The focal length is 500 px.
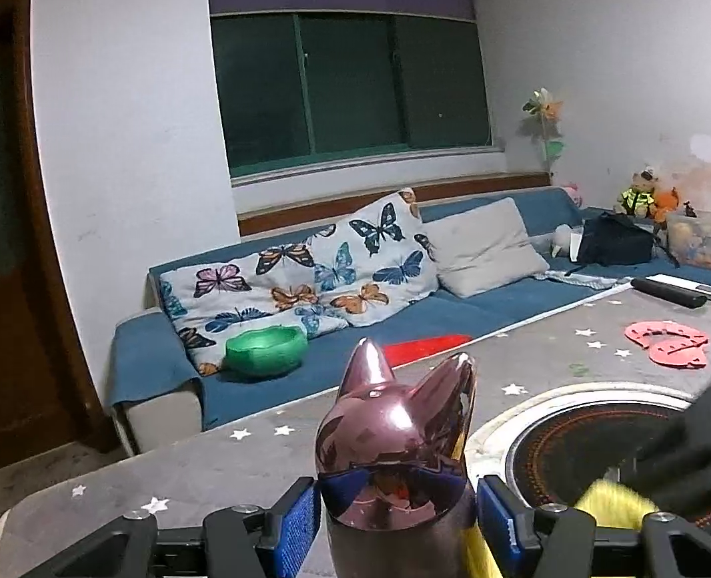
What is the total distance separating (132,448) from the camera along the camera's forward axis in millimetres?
1156

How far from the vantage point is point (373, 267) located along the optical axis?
6.602 feet

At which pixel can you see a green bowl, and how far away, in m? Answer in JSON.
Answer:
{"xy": [265, 352], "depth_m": 1.436}

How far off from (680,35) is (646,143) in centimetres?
64.9

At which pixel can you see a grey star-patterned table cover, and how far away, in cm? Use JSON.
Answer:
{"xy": [531, 358], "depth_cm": 60.0}

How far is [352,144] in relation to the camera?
2909mm

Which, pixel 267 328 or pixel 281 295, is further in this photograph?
pixel 281 295

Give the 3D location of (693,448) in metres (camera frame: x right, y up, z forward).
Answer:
(0.135, -0.059, 0.156)

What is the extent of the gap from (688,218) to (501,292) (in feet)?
3.328

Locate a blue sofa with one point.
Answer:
(386, 328)

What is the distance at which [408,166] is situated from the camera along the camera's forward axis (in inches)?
113.76

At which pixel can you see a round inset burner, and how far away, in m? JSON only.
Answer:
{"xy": [584, 452], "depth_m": 0.395}

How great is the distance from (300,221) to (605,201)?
170.4 centimetres

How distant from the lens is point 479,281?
210.0cm

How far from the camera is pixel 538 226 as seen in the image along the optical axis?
2.463 m

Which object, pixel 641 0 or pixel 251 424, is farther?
pixel 641 0

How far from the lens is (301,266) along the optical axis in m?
1.915

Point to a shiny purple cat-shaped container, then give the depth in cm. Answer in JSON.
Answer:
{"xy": [397, 452], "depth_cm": 12.5}

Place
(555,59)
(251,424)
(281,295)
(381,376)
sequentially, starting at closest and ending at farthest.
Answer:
(381,376) → (251,424) → (281,295) → (555,59)

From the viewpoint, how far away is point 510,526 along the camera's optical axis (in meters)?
0.108

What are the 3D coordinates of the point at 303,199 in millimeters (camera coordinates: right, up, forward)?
(-281, 488, 2646)

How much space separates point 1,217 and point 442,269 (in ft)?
6.498

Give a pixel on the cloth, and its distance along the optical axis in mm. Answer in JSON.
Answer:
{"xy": [616, 507], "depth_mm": 157}
